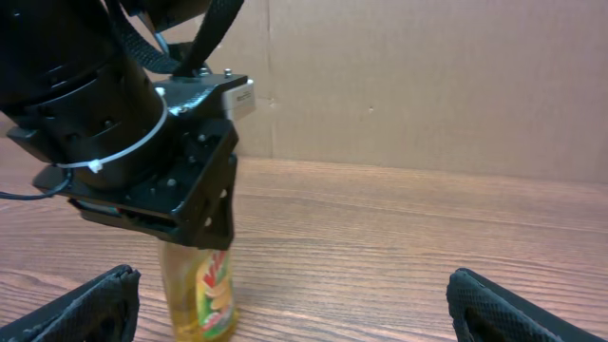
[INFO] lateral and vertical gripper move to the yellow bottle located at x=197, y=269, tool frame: Left by 7.6 centimetres / down by 8.8 centimetres
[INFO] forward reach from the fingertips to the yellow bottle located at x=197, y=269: 10.1 centimetres
